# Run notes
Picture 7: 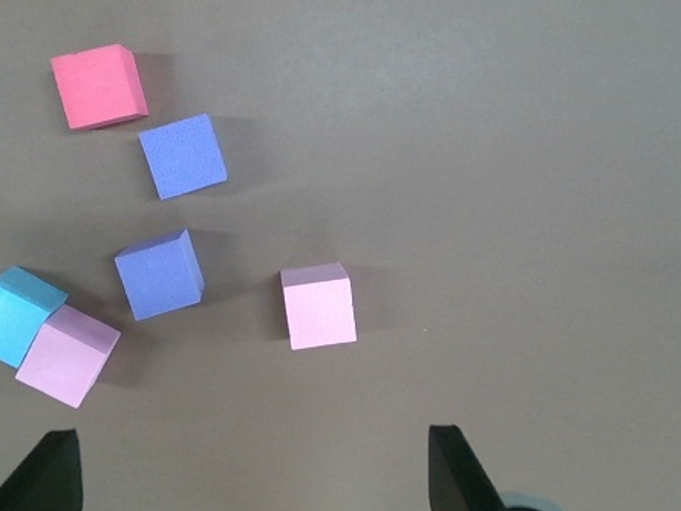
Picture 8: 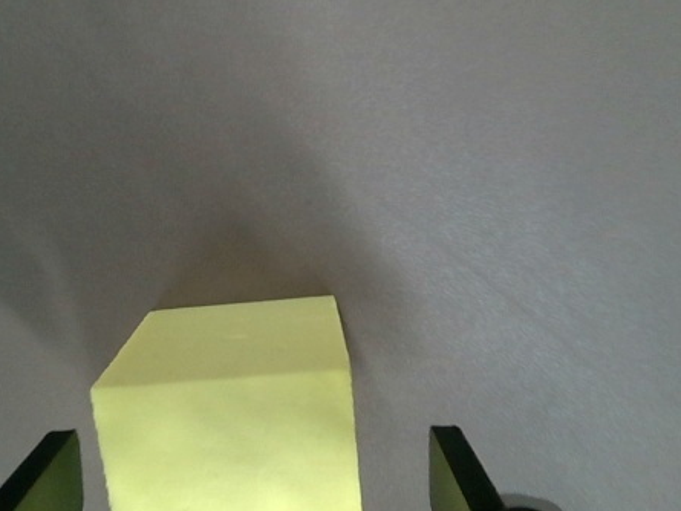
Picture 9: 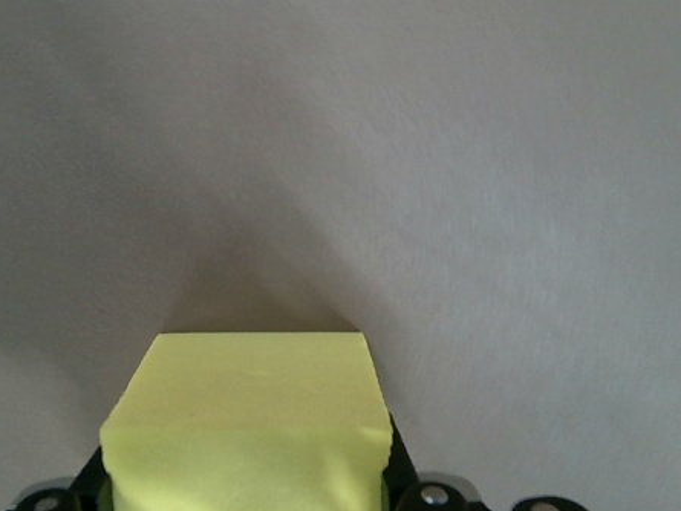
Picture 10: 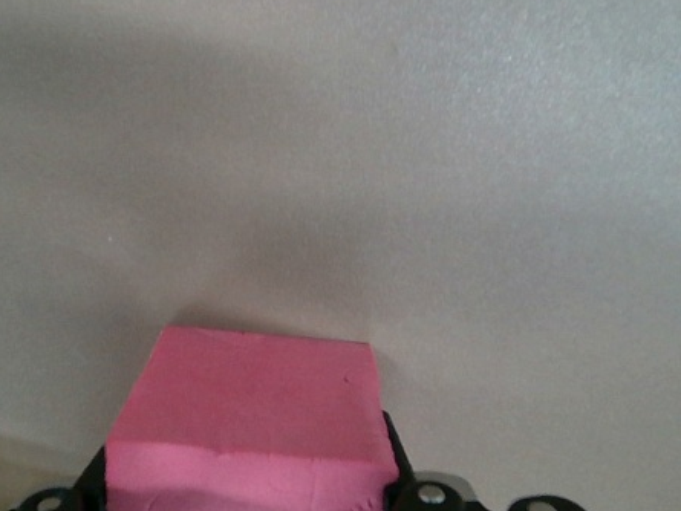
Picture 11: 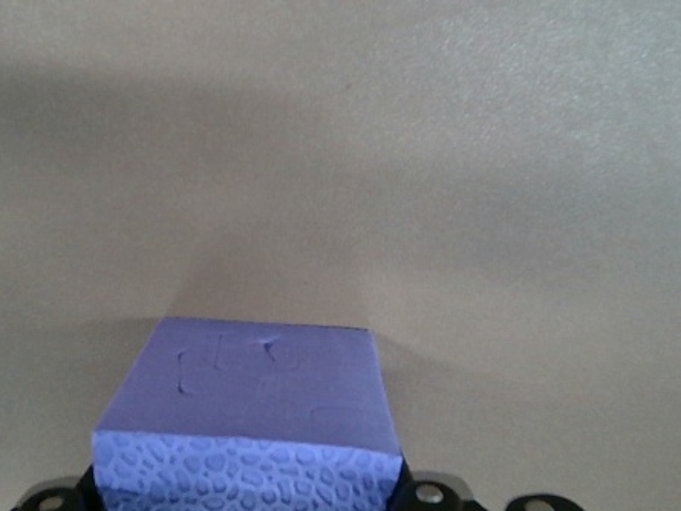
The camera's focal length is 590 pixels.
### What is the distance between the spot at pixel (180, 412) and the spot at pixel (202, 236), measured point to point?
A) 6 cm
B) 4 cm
A)

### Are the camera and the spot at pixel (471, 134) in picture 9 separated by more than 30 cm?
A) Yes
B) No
B)

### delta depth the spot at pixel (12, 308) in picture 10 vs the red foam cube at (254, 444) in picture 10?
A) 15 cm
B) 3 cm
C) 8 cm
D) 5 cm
D)

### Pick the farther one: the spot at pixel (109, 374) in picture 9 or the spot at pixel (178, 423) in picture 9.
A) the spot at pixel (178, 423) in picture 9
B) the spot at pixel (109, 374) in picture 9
B)

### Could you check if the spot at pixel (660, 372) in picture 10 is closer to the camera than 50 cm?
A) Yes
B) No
A)

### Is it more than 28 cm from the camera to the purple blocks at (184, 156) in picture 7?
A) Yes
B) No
A)

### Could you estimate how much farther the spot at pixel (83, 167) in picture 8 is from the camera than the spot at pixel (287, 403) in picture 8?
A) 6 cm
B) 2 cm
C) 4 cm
C)

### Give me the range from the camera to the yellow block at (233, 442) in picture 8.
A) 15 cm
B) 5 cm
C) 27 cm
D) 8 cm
A)

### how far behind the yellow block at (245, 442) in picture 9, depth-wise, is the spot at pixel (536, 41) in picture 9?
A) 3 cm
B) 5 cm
B)

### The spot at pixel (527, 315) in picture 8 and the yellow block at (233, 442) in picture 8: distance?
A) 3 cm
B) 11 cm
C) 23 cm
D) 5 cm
B)

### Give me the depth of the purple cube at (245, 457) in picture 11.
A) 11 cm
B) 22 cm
A)

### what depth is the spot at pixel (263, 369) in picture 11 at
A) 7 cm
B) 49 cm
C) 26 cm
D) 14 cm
D)

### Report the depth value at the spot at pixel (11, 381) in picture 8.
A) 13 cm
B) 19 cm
B)

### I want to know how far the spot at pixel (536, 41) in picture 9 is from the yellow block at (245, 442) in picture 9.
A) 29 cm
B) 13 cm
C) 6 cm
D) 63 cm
B)

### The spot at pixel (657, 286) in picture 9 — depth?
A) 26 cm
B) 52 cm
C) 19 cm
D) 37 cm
C)

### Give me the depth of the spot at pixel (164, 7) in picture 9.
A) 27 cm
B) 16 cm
B)

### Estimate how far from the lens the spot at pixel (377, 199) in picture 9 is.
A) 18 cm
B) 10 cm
A)

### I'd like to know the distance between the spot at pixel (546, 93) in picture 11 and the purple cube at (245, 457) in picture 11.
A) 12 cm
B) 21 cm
A)

